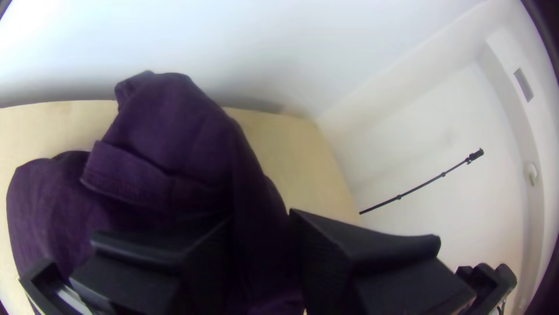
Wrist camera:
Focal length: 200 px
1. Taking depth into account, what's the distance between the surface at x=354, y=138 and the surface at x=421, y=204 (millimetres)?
841
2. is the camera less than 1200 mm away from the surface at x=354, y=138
no
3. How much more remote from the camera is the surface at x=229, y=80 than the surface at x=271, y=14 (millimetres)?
142
